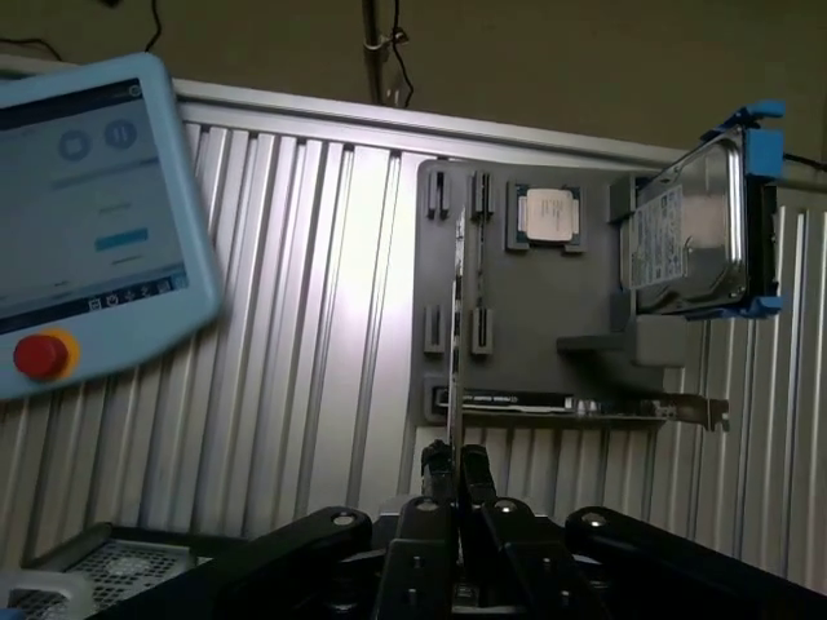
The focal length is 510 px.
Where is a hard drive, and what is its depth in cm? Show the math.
Position in the image: (695, 238)
Edge pixels: (696, 149), (698, 312)
Size in pixels = √((698 - 696)² + (312 - 149)²) = 163 px
Physical size ≈ 10.0 cm
Depth = focal length · physical size / size in pixels = 510 · 10.0 / 163 = 31.3 cm
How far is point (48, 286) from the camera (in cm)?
35.8
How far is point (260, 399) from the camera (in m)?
0.394
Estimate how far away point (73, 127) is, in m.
0.365
